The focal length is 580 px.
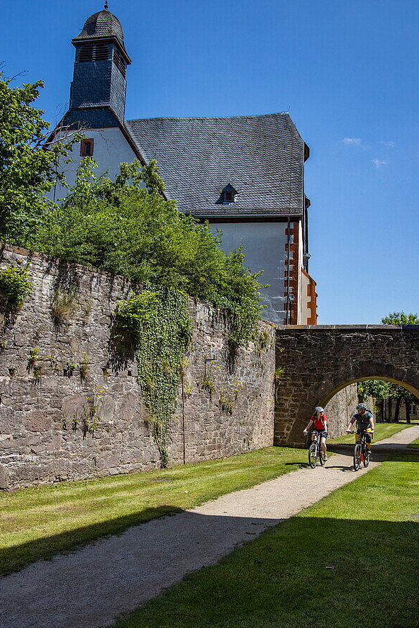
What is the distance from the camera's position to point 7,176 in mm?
10720

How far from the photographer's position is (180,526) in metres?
6.90

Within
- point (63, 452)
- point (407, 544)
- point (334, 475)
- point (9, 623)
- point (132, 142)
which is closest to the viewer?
point (9, 623)

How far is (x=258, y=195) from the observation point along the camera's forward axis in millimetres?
27958

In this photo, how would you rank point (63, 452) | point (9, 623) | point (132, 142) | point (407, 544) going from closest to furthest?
point (9, 623), point (407, 544), point (63, 452), point (132, 142)

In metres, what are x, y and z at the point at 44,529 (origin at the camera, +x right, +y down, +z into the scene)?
(-1.87, 2.44, 6.48)

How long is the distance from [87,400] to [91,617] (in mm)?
6733

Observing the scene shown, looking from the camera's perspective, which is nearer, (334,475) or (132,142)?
(334,475)

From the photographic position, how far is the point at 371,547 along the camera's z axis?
5.71 meters

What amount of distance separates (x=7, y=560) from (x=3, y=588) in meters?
0.73

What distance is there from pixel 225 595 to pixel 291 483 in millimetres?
7049

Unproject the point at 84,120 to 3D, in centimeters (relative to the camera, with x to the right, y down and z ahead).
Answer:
(-593, -920, 2801)

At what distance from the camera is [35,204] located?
10715 mm

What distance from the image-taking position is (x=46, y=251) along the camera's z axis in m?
10.7

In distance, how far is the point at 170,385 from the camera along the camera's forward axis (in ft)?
41.5

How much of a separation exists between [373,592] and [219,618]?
1.29 metres

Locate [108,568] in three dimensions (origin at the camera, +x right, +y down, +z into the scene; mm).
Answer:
(-908, 2292, 5135)

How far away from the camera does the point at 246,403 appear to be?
16608 mm

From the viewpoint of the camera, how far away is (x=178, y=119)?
106 feet

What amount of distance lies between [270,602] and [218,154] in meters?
28.2

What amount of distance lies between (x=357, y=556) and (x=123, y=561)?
221 centimetres

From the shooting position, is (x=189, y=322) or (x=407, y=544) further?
(x=189, y=322)

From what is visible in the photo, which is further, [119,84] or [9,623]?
[119,84]
